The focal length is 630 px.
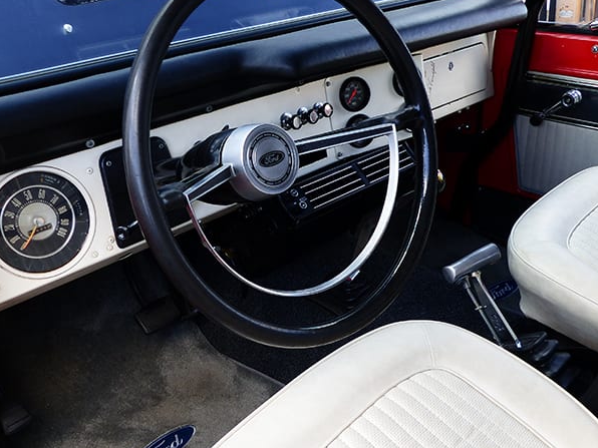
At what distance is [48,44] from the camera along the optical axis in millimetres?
1169

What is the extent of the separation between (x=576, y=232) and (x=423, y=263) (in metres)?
0.77

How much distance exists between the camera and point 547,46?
1775mm

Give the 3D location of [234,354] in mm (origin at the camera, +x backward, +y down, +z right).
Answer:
(-1693, 353, -175)

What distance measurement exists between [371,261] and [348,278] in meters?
1.04

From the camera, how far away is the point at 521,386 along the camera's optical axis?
959 mm

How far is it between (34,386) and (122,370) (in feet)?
0.70

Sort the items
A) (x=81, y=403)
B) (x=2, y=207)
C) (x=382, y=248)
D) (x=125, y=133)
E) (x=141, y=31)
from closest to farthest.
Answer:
(x=125, y=133), (x=2, y=207), (x=141, y=31), (x=81, y=403), (x=382, y=248)

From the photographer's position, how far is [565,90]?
1.76m

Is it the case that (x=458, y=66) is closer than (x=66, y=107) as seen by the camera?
No

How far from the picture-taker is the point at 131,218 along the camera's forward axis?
1108 mm

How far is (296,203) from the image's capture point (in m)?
1.29

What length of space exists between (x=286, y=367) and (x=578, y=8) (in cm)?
127

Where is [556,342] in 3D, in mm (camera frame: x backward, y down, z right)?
(-1341, 254, 552)

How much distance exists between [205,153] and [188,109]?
15 centimetres

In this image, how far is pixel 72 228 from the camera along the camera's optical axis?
1047 millimetres

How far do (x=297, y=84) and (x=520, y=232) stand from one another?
0.55m

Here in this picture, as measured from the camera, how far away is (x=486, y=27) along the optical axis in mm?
1646

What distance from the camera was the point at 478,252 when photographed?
52.4 inches

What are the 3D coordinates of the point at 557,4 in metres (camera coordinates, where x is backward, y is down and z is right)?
(-1.77, -0.62, 0.73)

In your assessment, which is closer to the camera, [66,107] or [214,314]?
[214,314]

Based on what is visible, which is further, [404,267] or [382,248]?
[382,248]

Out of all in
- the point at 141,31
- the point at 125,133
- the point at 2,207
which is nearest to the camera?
the point at 125,133
